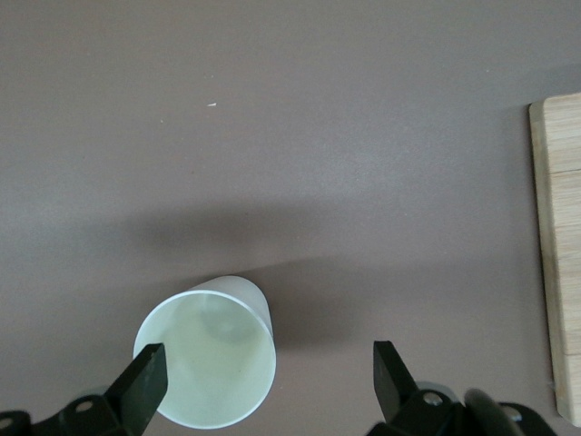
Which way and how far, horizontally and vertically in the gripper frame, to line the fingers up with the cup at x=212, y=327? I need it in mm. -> 48 left / 33 down
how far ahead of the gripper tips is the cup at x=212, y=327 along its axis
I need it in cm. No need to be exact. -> 10
